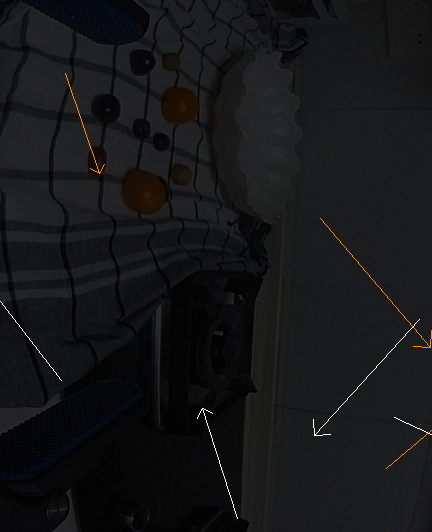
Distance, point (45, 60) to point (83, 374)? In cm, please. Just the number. 29.1
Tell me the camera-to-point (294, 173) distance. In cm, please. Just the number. 74.3
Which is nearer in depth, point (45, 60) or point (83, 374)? point (45, 60)
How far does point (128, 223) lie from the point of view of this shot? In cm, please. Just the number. 41.3
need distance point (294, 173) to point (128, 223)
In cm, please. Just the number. 42.5
